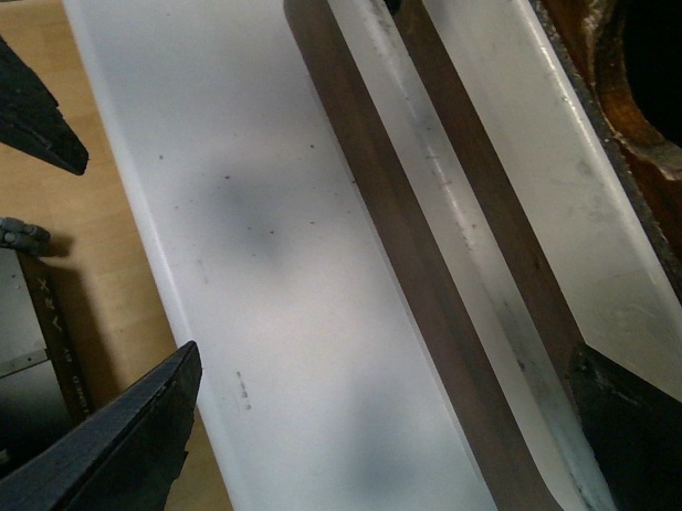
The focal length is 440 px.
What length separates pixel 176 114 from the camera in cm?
25.7

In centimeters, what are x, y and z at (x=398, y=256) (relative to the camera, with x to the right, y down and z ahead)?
(3.1, 0.1, 24.2)

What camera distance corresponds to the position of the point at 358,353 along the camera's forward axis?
248 millimetres

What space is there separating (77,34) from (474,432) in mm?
320

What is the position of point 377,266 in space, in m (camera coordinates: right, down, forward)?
(0.021, 0.007, 0.261)

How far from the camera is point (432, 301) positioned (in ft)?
0.717

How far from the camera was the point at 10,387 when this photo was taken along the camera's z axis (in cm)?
69.8

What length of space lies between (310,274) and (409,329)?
0.066m

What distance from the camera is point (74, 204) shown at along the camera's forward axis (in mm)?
935

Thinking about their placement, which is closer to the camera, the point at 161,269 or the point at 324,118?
the point at 161,269

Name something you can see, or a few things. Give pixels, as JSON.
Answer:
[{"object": "handle", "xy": [449, 199]}]

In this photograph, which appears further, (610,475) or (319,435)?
(319,435)

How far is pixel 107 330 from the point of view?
2.947ft

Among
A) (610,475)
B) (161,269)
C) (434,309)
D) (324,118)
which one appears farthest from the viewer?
(324,118)

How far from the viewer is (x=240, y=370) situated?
9.25 inches

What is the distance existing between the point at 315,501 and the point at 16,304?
73.3 cm

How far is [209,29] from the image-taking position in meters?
0.271

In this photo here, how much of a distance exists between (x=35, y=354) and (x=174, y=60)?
26.33 inches
